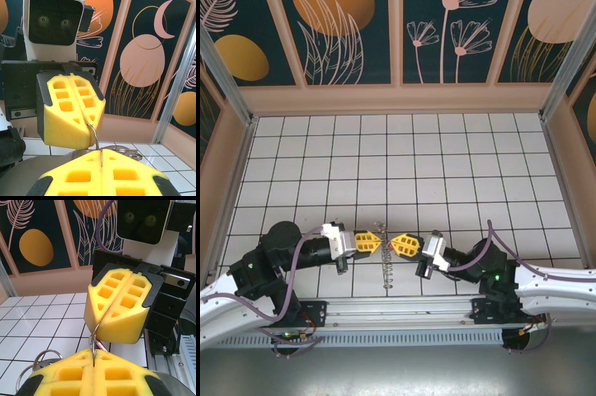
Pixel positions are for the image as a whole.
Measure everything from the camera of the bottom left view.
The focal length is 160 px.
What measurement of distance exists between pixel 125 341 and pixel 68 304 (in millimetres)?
607

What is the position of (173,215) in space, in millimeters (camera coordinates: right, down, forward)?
(60, -65, 130)

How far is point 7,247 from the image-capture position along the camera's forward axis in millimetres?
786

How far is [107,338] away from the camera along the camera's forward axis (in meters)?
0.114

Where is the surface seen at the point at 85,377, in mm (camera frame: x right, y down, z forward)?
(-5, 31, 63)

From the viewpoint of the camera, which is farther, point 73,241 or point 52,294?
point 52,294

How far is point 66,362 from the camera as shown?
7.3cm

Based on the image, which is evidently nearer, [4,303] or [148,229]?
[148,229]

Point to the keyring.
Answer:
[94,337]

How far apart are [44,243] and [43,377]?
78.3 cm

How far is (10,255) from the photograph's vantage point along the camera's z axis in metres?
0.811

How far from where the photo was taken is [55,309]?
2.276 feet

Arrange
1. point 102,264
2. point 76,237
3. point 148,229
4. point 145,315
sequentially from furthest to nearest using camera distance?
point 76,237 > point 102,264 > point 148,229 > point 145,315

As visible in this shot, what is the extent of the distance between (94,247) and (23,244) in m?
0.351

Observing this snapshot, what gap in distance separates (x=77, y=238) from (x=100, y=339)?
2.224ft

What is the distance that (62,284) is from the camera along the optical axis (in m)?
0.851

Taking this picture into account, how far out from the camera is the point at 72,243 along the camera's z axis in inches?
28.83

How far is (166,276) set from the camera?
0.159 meters

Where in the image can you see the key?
(102,345)
